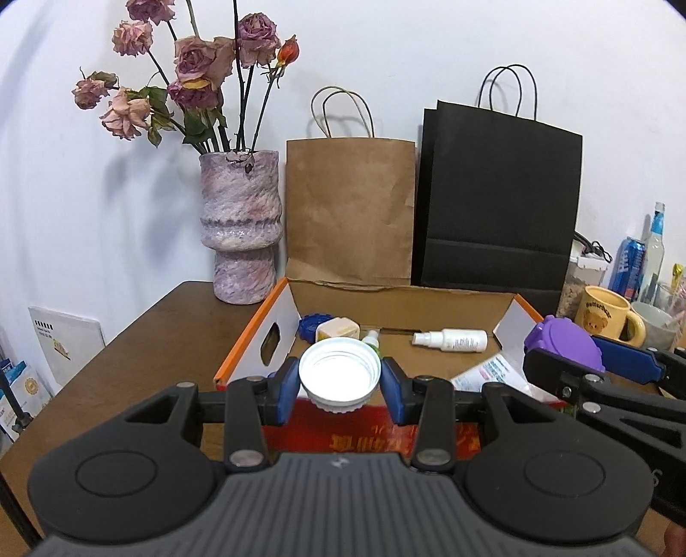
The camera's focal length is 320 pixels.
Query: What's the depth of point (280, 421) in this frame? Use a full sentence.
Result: In camera coordinates, point (280, 421) has a depth of 3.9 in.
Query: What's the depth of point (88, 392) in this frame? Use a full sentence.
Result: In camera coordinates, point (88, 392) has a depth of 10.5 in.
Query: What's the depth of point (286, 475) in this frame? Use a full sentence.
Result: In camera coordinates, point (286, 475) has a depth of 2.1 in.
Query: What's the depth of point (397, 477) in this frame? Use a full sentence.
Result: In camera coordinates, point (397, 477) has a depth of 2.1 in.
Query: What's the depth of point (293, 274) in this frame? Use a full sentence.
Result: In camera coordinates, point (293, 274) has a depth of 20.8 in.
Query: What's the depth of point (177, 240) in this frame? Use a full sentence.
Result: In camera coordinates, point (177, 240) has a depth of 23.2 in.
